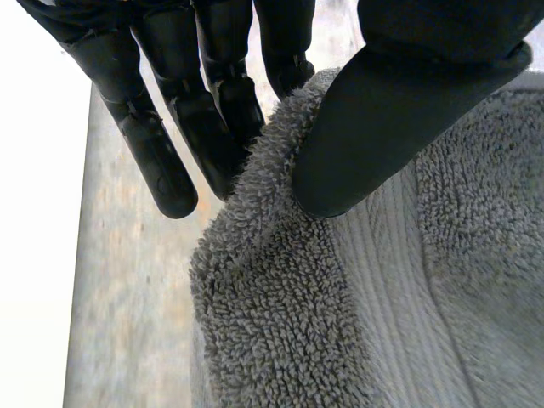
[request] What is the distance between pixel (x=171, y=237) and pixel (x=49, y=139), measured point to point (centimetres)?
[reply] 27.3 cm.
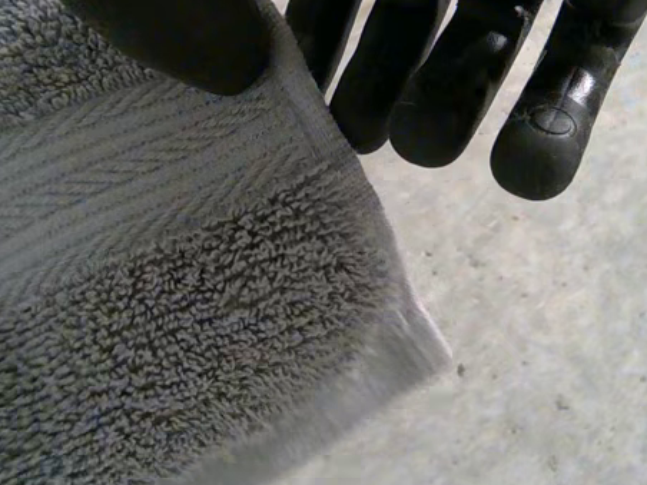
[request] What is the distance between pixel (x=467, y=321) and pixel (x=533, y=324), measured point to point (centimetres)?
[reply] 6.5 cm.
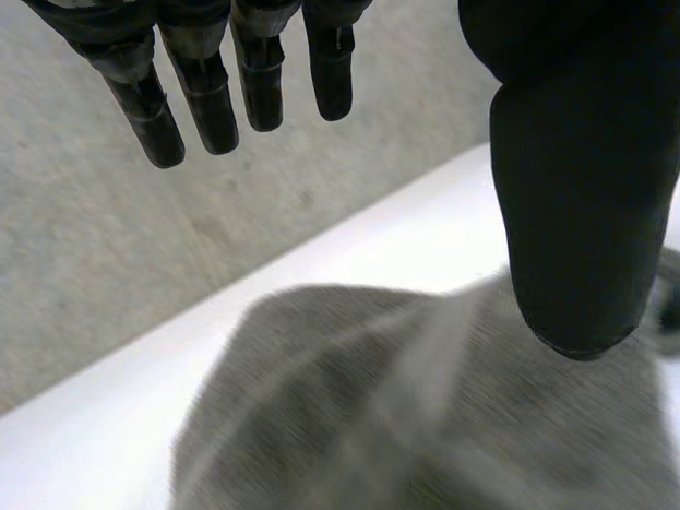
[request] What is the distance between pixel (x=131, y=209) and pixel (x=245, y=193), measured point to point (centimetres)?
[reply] 17.9 cm.
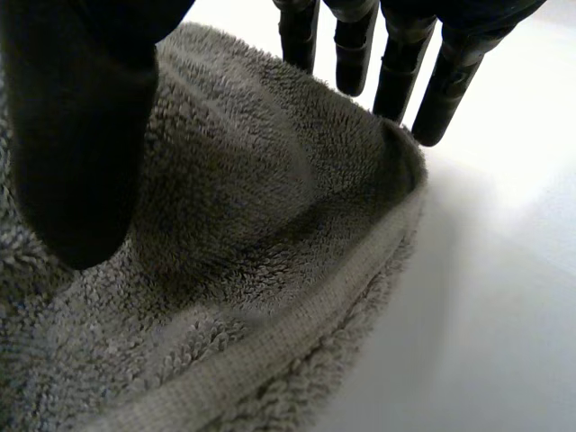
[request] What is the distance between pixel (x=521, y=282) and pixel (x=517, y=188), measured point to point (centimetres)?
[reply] 8.0 cm.
